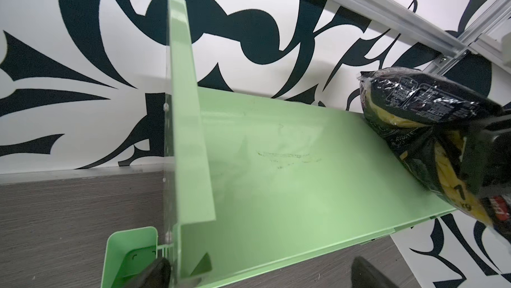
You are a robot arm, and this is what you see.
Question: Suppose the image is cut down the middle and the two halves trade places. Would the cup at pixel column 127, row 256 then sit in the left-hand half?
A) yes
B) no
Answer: B)

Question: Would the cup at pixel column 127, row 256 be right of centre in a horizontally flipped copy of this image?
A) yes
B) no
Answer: A)

